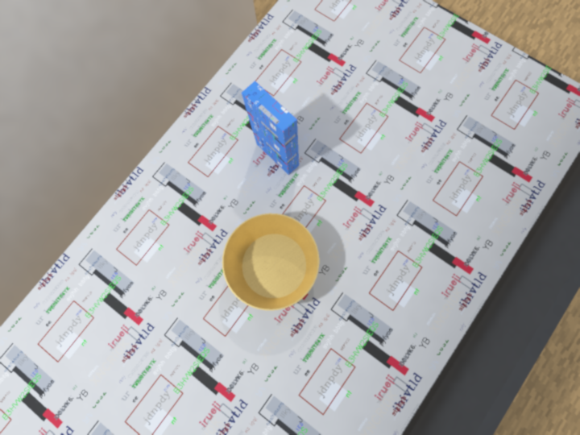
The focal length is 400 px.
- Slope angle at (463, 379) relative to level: 90 deg
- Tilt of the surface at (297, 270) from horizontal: 0 deg
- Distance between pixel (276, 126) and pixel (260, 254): 26.2cm
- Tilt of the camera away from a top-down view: 13 deg
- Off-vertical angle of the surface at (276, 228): 17 deg
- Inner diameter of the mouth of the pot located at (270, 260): 16.1cm
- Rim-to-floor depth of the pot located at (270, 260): 8.0cm
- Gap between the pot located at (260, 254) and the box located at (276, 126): 10.1cm
